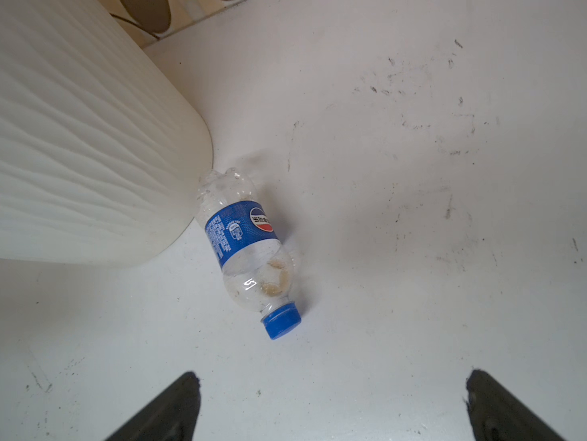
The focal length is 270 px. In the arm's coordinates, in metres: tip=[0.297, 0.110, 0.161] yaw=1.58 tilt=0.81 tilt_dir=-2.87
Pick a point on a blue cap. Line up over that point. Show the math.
Blue cap: at (283, 319)
Going straight down, the gripper lands at: (377, 354)
Gap right in the image ≈ -0.073 m
Gap up in the image ≈ 0.026 m
Image right, in the arm's axes = (cos(yaw), sin(yaw)) = (cos(1.58), sin(1.58)) = (-0.009, 1.000)
Image up, in the arm's axes = (-sin(yaw), cos(yaw)) = (-1.000, -0.009)
Move = gap right × image right + gap up × image up = -0.073 × (-0.009, 1.000) + 0.026 × (-1.000, -0.009) = (-0.025, -0.073) m
Target = tip + move = (0.297, 0.110) + (-0.025, -0.073) = (0.272, 0.037) m
Distance to move = √((-0.025)² + (-0.073)²) = 0.077 m
Lined up to begin with (within 0.02 m)? 0.077 ≥ 0.02, so no
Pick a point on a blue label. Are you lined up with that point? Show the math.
Blue label: at (240, 226)
Going straight down, the gripper lands at: (377, 354)
Gap right in the image ≈ -0.107 m
Gap up in the image ≈ 0.098 m
Image right, in the arm's axes = (cos(yaw), sin(yaw)) = (cos(1.58), sin(1.58)) = (-0.009, 1.000)
Image up, in the arm's axes = (-sin(yaw), cos(yaw)) = (-1.000, -0.009)
Move = gap right × image right + gap up × image up = -0.107 × (-0.009, 1.000) + 0.098 × (-1.000, -0.009) = (-0.097, -0.108) m
Target = tip + move = (0.297, 0.110) + (-0.097, -0.108) = (0.200, 0.002) m
Distance to move = √((-0.097)² + (-0.108)²) = 0.145 m
Lined up (within 0.02 m)? 0.145 ≥ 0.02, so no
